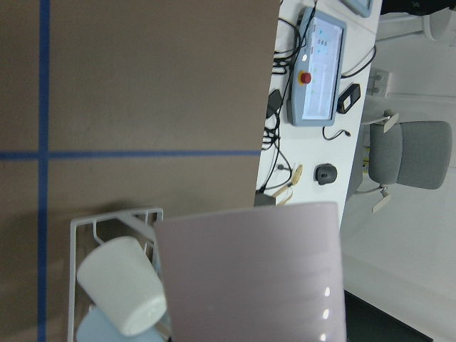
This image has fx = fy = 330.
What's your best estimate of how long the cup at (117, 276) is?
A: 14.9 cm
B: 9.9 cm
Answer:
B: 9.9 cm
